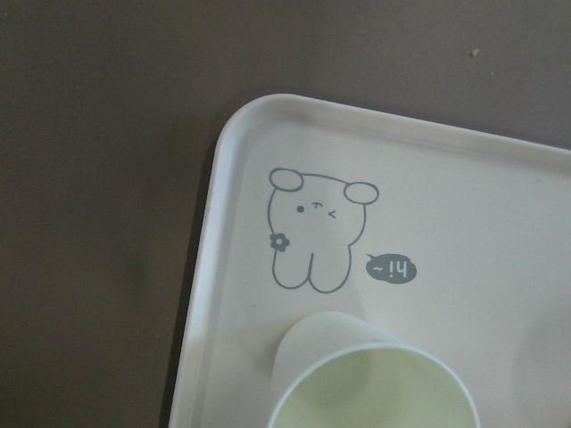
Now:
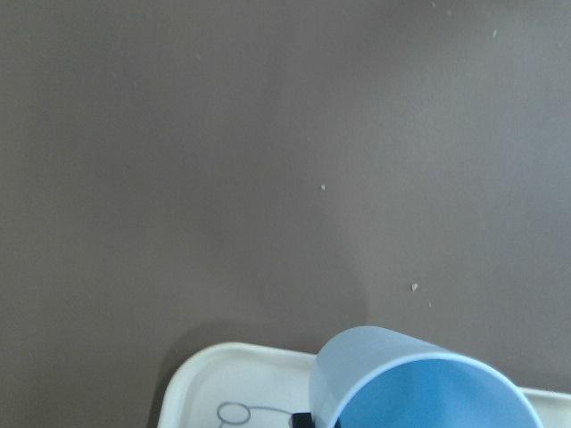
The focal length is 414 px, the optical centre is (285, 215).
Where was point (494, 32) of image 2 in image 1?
out of view
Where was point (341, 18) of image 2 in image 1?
out of view
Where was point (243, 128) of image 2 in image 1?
out of view
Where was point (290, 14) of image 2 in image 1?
out of view
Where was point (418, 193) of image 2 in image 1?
out of view
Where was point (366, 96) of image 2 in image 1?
out of view
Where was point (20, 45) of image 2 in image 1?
out of view
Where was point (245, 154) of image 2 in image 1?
out of view
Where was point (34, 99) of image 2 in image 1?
out of view
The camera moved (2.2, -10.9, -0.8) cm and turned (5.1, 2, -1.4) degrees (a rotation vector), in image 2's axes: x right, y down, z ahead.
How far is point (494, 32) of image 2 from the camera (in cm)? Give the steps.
In image 1: out of view, so can't triangulate
Depth by eye ≈ 25.6 cm
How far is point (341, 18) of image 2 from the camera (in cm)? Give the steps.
In image 1: out of view, so can't triangulate
Depth by eye ≈ 24.5 cm
